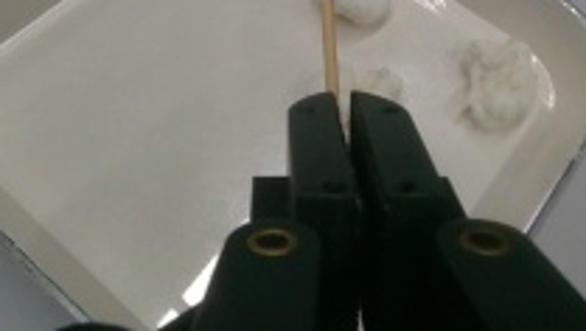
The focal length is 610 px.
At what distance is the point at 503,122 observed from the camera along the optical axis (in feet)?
0.550

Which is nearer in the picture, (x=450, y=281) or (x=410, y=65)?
(x=450, y=281)

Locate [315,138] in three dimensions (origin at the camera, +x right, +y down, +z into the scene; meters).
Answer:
(0.003, -0.004, 0.091)

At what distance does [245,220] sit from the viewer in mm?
152

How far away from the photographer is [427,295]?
0.076 meters

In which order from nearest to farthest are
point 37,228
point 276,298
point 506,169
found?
point 276,298 → point 37,228 → point 506,169

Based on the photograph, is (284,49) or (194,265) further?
(284,49)

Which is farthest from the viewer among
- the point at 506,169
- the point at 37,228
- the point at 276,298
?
the point at 506,169

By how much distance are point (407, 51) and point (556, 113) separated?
45 millimetres

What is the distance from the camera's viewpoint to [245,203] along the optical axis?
0.154 meters

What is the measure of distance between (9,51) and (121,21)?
32mm

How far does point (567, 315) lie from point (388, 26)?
136 millimetres

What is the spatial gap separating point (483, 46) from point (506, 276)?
0.120 meters

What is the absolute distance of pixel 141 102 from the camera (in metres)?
0.164

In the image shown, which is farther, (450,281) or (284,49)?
(284,49)

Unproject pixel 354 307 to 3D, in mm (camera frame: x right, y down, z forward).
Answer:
(8, 18, 82)

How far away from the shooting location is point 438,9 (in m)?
0.188

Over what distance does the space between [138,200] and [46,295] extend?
3.0cm

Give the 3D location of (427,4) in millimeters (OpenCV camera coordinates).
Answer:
(42, -51, 189)

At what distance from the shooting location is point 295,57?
0.575 ft

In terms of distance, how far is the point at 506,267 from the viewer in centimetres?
6.7

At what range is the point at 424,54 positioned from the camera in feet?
0.590

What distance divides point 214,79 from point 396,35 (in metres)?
0.057
